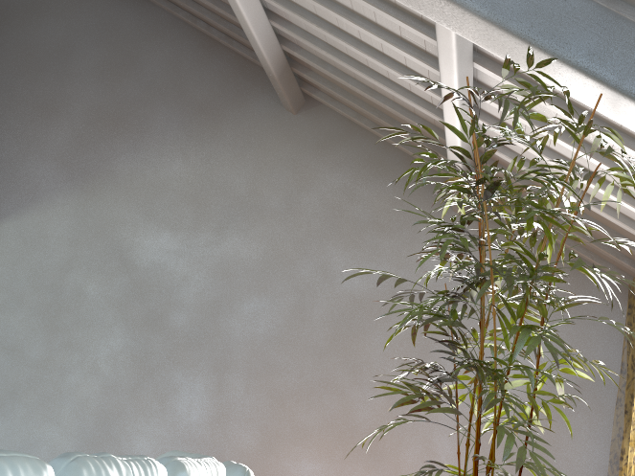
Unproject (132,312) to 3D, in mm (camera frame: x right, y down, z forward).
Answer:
(-1797, 733, 8396)

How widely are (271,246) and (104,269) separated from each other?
1.69 m

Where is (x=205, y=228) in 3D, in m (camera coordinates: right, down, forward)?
(-1.10, -0.09, 8.49)

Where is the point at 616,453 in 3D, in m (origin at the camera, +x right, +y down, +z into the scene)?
(5.98, 4.31, 16.47)

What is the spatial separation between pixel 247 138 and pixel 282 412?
2.76 metres

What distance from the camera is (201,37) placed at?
29.7 feet

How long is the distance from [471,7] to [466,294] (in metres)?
1.26

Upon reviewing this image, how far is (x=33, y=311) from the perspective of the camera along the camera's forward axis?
858 cm

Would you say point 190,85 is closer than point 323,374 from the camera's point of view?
No

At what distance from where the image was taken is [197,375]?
8105 mm

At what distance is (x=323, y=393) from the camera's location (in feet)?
25.7

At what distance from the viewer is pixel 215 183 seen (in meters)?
8.60

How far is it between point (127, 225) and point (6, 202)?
4.41 ft

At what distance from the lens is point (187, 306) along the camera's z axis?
8317 millimetres

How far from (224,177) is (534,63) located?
17.2 ft

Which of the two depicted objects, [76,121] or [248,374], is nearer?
[248,374]

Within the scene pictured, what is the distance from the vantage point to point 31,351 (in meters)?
8.48

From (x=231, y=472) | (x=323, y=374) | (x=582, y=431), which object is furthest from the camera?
(x=323, y=374)

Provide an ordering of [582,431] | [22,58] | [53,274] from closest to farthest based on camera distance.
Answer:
[582,431] < [53,274] < [22,58]

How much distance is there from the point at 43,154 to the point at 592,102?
22.0 ft

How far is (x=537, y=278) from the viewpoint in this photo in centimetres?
315

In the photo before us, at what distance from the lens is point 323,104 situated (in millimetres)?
8617

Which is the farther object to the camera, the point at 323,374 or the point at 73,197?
the point at 73,197
